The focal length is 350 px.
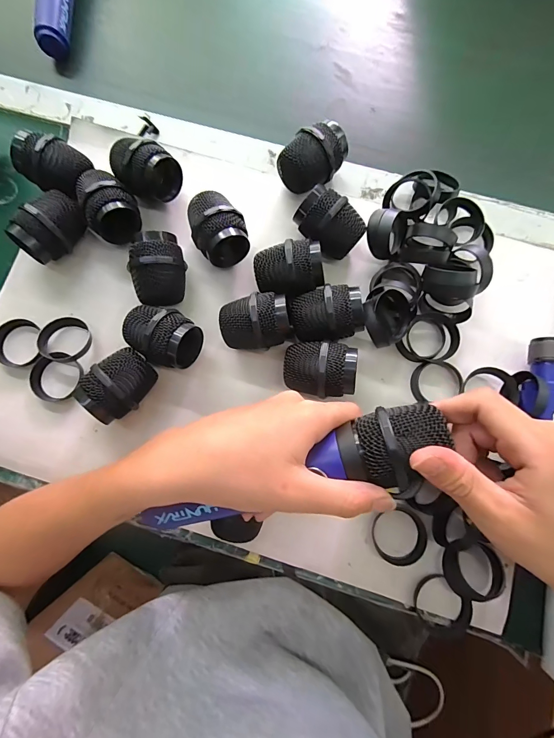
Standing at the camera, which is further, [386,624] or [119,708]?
[386,624]

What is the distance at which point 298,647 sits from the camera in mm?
357

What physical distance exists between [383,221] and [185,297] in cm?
18.9

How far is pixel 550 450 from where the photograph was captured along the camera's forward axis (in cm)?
17.3

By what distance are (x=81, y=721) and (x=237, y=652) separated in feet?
0.486

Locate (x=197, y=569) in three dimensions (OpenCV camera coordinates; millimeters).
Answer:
(-98, 248, 427)

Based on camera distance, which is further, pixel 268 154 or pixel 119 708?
pixel 268 154

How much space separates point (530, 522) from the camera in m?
0.175

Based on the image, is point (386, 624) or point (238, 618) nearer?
point (238, 618)

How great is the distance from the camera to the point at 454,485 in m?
0.179

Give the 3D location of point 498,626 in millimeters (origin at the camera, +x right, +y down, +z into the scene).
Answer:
(182, 212, 284)

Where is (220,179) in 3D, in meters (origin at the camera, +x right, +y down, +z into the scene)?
(-0.056, -0.189, 0.344)

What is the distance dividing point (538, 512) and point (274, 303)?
0.213 metres

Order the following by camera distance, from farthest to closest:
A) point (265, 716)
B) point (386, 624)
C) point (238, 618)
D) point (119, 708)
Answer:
point (386, 624) > point (238, 618) > point (265, 716) > point (119, 708)

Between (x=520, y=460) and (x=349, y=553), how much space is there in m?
0.167

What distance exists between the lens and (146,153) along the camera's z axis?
30.1 centimetres

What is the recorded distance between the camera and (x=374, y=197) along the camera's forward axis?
0.346 m

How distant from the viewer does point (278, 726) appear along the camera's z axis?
0.276m

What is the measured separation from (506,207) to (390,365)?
7.94 inches

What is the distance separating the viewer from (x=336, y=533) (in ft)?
0.956

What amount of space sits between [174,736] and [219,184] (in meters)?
0.463

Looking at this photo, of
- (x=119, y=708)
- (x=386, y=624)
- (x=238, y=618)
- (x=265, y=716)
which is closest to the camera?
(x=119, y=708)

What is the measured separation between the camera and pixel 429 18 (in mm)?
408
